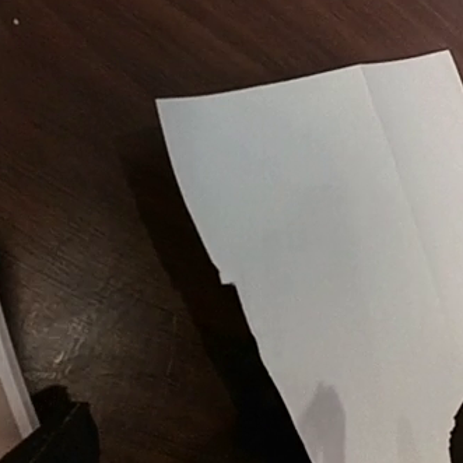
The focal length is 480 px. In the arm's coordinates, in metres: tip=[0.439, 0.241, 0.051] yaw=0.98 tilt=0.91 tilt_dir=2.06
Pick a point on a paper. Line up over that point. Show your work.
Paper: pixel (347, 193)
Where the gripper would land: (206, 413)
Offset right in the picture ≈ 0.051 m
Offset up in the picture ≈ 0.073 m
Picture right, in the arm's axes = (cos(yaw), sin(yaw)) = (cos(0.98), sin(0.98)) = (0.557, 0.830)
Picture up, in the arm's axes = (-sin(yaw), cos(yaw)) = (-0.830, 0.557)
Move = offset right × picture right + offset up × picture up = 0.051 × (0.557, 0.830) + 0.073 × (-0.830, 0.557) = (-0.032, 0.083) m
Target = tip + move = (0.439, 0.241) + (-0.032, 0.083) = (0.407, 0.324) m
Length of the move = √((-0.032)² + 0.083²) = 0.089 m
Lined up to begin with (within 0.02 m)? 0.089 ≥ 0.02, so no
